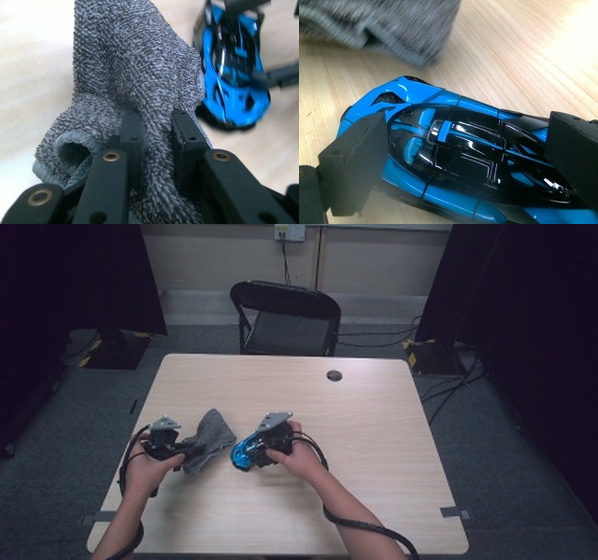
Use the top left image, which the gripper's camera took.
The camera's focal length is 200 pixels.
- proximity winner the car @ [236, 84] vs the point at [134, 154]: The point at [134, 154].
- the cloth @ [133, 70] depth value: 0.087 m.
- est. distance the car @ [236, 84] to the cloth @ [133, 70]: 0.121 m.
